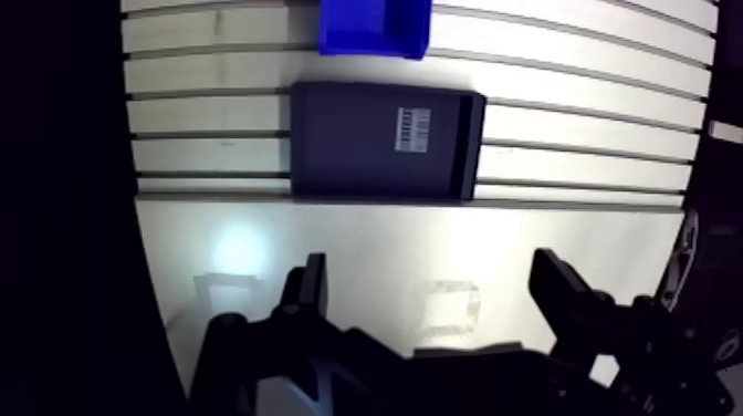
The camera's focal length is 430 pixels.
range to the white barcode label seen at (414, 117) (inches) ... 18
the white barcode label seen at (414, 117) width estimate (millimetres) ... 37
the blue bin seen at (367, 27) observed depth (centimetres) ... 42
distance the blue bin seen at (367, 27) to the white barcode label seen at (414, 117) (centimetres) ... 11
